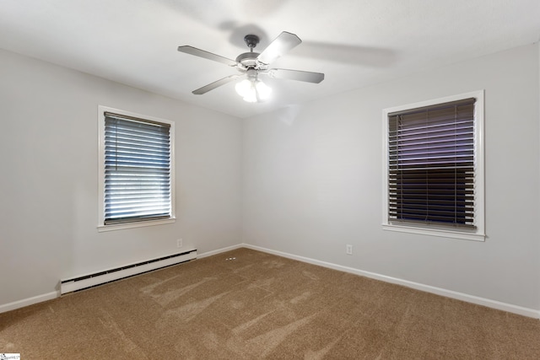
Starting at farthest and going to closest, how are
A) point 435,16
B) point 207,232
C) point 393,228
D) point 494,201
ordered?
point 207,232 → point 393,228 → point 494,201 → point 435,16

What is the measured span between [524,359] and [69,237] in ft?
13.9

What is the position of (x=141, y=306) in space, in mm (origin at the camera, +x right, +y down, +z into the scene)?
(-1294, 1273, 2449)

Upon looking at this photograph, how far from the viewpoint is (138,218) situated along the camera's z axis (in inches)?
130

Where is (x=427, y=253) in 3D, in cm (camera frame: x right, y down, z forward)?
(180, 84, 278)

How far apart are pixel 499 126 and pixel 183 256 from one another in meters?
4.19

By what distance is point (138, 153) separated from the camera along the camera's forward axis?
3.33 meters

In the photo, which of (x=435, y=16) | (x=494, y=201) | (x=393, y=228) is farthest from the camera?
(x=393, y=228)

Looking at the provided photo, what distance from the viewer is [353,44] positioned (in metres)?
2.27

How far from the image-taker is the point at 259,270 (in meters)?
3.47

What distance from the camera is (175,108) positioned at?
3729 mm

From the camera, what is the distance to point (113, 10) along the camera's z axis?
6.01ft

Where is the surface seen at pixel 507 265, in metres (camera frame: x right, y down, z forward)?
(2.31, 0.84, 2.37)

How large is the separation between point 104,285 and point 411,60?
431 cm

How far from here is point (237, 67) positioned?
215 cm

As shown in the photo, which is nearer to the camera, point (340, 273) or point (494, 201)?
point (494, 201)

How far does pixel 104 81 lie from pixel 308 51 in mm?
2501

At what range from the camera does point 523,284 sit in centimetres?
230

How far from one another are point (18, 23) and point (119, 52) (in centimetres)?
70

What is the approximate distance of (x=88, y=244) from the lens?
2.87 metres

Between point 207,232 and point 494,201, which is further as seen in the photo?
point 207,232

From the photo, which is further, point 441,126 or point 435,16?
point 441,126

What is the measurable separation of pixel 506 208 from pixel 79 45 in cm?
436
